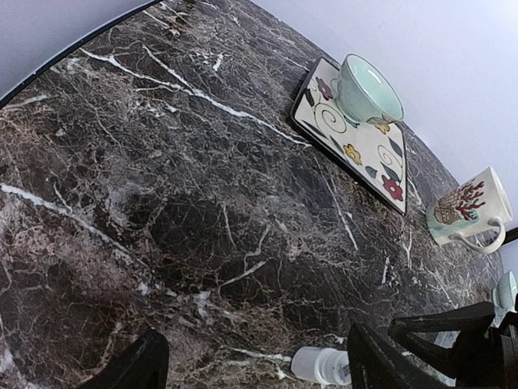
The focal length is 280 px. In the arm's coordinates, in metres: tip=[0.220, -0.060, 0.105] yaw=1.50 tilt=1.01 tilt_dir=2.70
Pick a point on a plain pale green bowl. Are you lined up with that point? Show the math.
Plain pale green bowl: at (367, 99)
Spot straight below the gripper: (184, 336)
Offset right in the image: about 0.177 m
Offset up in the image: about 0.255 m
Image right, in the arm's axes = (cos(yaw), sin(yaw)) = (cos(1.50), sin(1.50)) = (0.071, 0.997)
Image up, in the arm's axes = (-sin(yaw), cos(yaw)) = (-0.997, 0.071)
Move = offset right * image right + offset up * image up = 0.177 * (0.071, 0.997) + 0.255 * (-0.997, 0.071) = (-0.242, 0.195) m
New position = tip + move = (0.220, -0.060) + (-0.242, 0.195) = (-0.022, 0.135) m
Distance to move = sqrt((-0.242)^2 + 0.195^2) = 0.311 m
Lined up (within 0.02 m)? 0.311 >= 0.02, so no
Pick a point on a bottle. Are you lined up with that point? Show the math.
Bottle: at (324, 366)
Spot straight below the gripper: (184, 336)
Offset right in the image: about 0.087 m
Offset up in the image: about -0.023 m
Image right, in the arm's axes = (cos(yaw), sin(yaw)) = (cos(1.50), sin(1.50)) = (0.071, 0.997)
Image up, in the arm's axes = (-sin(yaw), cos(yaw)) = (-0.997, 0.071)
Move = offset right * image right + offset up * image up = 0.087 * (0.071, 0.997) + (-0.023) * (-0.997, 0.071) = (0.029, 0.085) m
New position = tip + move = (0.220, -0.060) + (0.029, 0.085) = (0.249, 0.025) m
Distance to move = sqrt(0.029^2 + 0.085^2) = 0.090 m
Lined up (within 0.02 m)? 0.090 >= 0.02, so no
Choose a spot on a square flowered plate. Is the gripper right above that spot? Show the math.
Square flowered plate: at (369, 150)
Spot straight below the gripper: (184, 336)
Offset right in the image: about 0.240 m
Offset up in the image: about 0.238 m
Image right, in the arm's axes = (cos(yaw), sin(yaw)) = (cos(1.50), sin(1.50)) = (0.071, 0.997)
Image up, in the arm's axes = (-sin(yaw), cos(yaw)) = (-0.997, 0.071)
Move = offset right * image right + offset up * image up = 0.240 * (0.071, 0.997) + 0.238 * (-0.997, 0.071) = (-0.220, 0.256) m
New position = tip + move = (0.220, -0.060) + (-0.220, 0.256) = (0.000, 0.196) m
Distance to move = sqrt((-0.220)^2 + 0.256^2) = 0.338 m
Lined up (within 0.02 m)? 0.338 >= 0.02, so no
